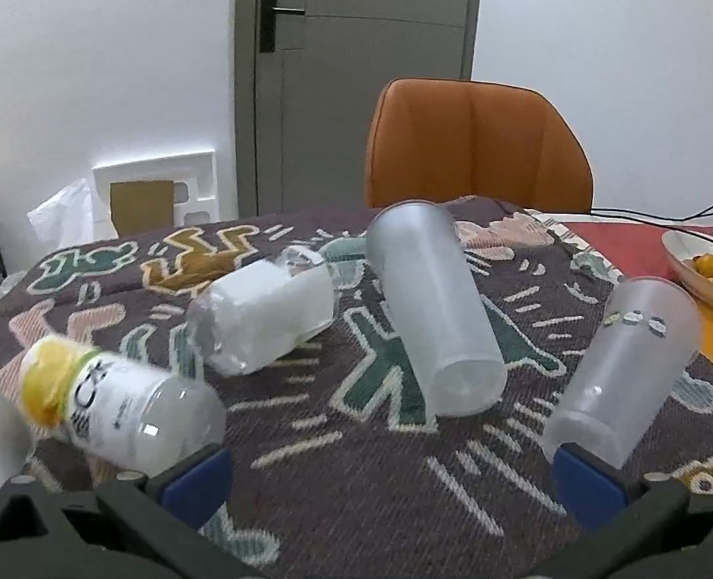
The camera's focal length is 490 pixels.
Q: distance between the spot at pixel column 313, row 341 and the spot at pixel column 53, row 59, in cm? A rough figure will do.
Answer:
161
Q: distance between the spot at pixel column 213, row 52 and the orange chair located at column 474, row 149, in cm? A rough figure will do.
Answer:
107
Q: distance between the spot at pixel column 481, row 530 and the spot at pixel column 124, row 285, in cm? A rough figure will do.
Answer:
38
Q: distance between the spot at pixel column 371, row 333 and the spot at pixel column 460, row 221, in cm? A rough figure will do.
Answer:
27
Tell me the distance from the viewpoint to the orange chair located at column 474, row 149. Use cm. A rough figure will do.
Answer:
89
As seen in the photo, which lies farther from the camera: the spot at pixel column 313, row 341 or the spot at pixel column 213, row 52?
Answer:
spot at pixel column 213, row 52
